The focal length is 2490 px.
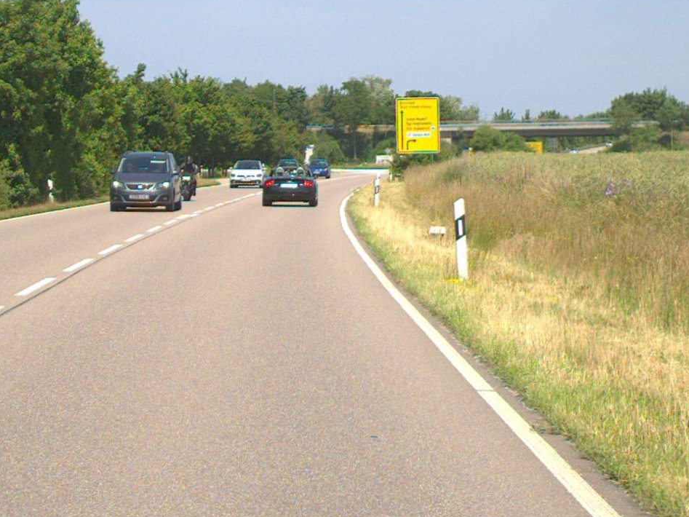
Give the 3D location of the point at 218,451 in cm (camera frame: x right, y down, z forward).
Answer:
(-65, 98, 1285)

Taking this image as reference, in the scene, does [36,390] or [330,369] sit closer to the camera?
[36,390]

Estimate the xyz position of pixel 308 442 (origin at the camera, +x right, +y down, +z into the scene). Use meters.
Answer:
(-0.19, 0.98, 13.36)

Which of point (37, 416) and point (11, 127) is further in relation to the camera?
point (11, 127)

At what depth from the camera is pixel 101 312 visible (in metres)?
23.7

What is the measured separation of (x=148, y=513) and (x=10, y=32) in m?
68.1

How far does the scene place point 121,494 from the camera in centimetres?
1119

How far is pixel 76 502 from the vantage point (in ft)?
35.9

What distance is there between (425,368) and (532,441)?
4645 mm

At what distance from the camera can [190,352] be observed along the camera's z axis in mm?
19054

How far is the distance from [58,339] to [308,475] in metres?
8.64

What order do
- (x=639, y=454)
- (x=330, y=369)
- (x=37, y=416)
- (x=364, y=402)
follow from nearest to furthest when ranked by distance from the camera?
(x=639, y=454)
(x=37, y=416)
(x=364, y=402)
(x=330, y=369)

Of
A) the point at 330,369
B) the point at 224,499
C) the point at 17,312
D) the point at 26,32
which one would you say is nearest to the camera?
the point at 224,499

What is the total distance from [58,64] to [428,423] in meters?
65.5

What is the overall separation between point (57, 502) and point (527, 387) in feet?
20.6

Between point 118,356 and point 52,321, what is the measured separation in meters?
3.76

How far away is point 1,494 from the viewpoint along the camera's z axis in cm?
1119

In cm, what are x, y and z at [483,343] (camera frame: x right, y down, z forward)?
(113, 68, 2035)

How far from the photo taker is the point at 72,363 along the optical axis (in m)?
18.1

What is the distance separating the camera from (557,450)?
1315 cm

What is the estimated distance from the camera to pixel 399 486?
11835mm

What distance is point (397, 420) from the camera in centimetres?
1450
